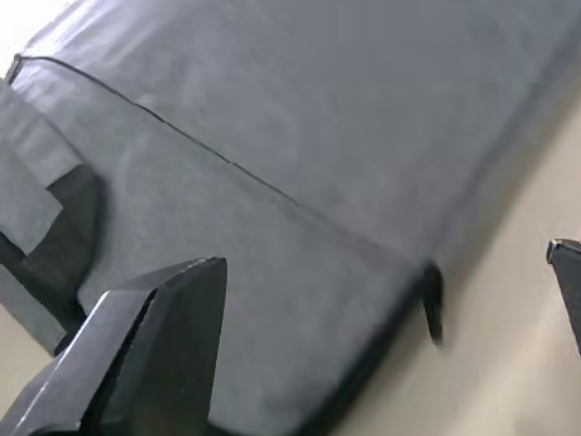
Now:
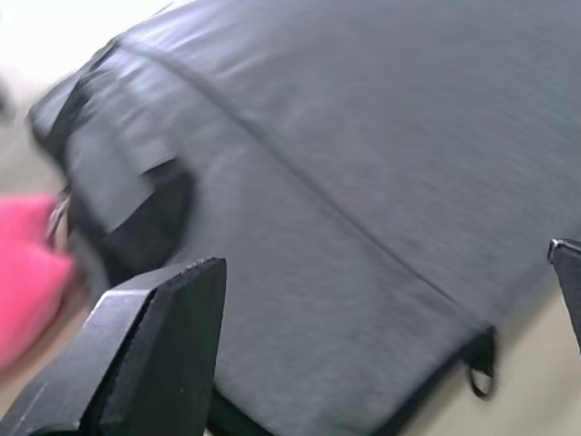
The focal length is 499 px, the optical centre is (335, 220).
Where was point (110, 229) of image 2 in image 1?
[26, 253]
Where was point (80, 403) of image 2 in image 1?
on the gripper
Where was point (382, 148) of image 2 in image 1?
[277, 98]
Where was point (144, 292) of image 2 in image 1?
on the gripper
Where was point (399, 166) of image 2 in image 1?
[297, 113]
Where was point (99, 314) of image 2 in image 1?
on the gripper
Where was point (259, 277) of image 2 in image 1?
hidden
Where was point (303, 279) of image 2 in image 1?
hidden
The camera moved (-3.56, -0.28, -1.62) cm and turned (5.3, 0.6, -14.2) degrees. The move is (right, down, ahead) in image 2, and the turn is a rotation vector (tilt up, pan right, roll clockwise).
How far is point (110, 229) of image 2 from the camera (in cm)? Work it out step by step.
In image 1: (26, 253)
Lens distortion: small
Without the rotation = (26, 253) rotated by (-5.3, -0.6, 14.2) degrees = (13, 221)
Shift in x = 13 - 110 = -97 px
Pixels from centre = 13 - 335 = -322 px
Depth = (focal length * move right - pixels from centre * move ahead) / shift = (499 * (-3.56) - (-322) * (-1.62)) / (-97) = (-1776.44 - 521.64) / (-97) = -2298.08 / (-97) = 23.7 cm
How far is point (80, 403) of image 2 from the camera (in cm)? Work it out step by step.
In image 1: it moves with the camera, so can't triangulate
Depth by eye: about 5.6 cm
